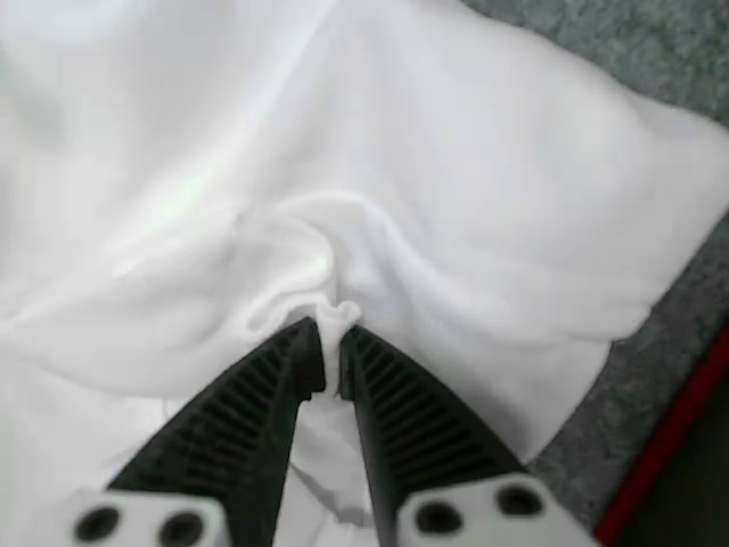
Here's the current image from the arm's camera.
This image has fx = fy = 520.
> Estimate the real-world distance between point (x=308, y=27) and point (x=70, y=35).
approximately 4.9 cm
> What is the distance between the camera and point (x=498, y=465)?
approximately 8.4 cm
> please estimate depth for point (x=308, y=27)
approximately 10.7 cm
